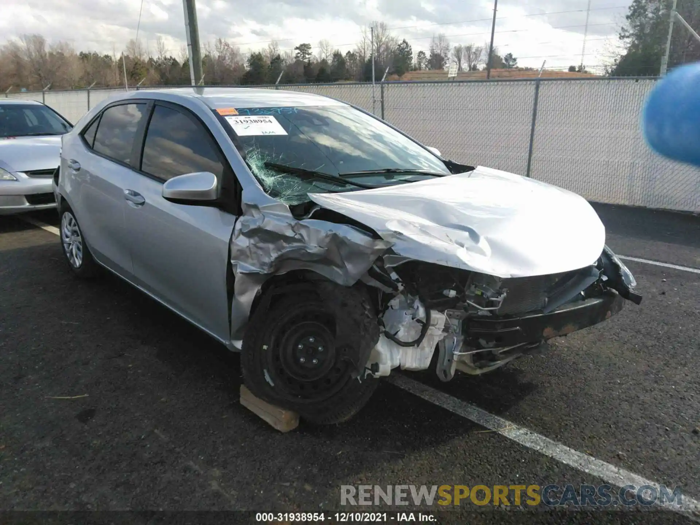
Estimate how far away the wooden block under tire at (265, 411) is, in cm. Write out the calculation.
Opposite edges: (239, 394), (298, 426)
Real span ≈ 35.0 cm
Apparent span = sqrt((298 - 239)^2 + (426 - 394)^2) = 67 px
Focal length ≈ 540 px
Distance = focal length * real span / apparent span = 540 * 35.0 / 67 = 282.1 cm
